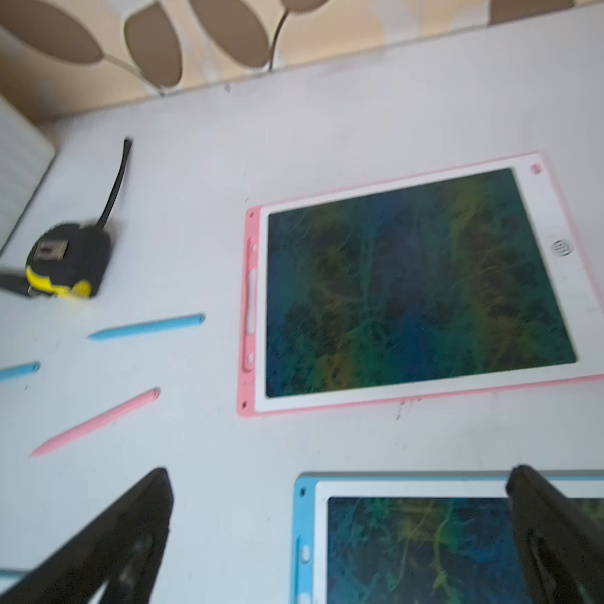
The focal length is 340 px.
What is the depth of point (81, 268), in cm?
33.0
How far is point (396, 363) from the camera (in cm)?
26.2
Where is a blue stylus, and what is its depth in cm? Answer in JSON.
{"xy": [183, 321], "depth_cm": 31.2}
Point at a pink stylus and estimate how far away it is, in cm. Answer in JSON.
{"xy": [146, 397], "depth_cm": 29.1}
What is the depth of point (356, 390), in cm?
25.9
